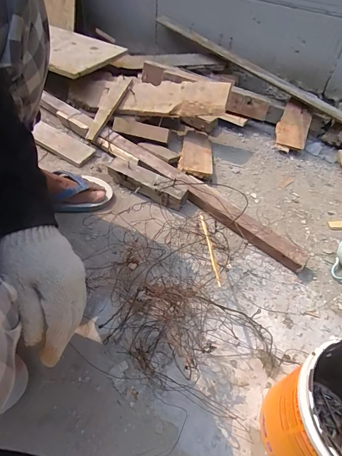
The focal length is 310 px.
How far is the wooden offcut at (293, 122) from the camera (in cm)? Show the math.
Edge pixels: (299, 102), (286, 152)
Actual size ≈ 15.3 cm
Size in pixels = √((299 − 286)² + (152 − 102)²) = 52 px
Distance from the camera = focal length × actual size ÷ size in pixels = 310 × 15.3 ÷ 52 = 91.2 cm
